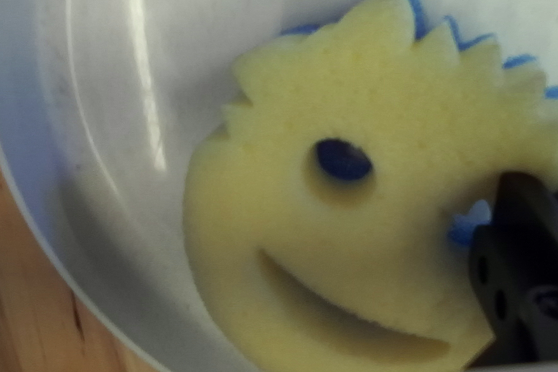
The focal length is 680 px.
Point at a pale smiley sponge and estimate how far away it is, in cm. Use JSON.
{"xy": [329, 265], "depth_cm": 16.7}
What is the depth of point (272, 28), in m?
0.186
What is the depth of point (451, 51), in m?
0.143
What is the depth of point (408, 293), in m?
0.166
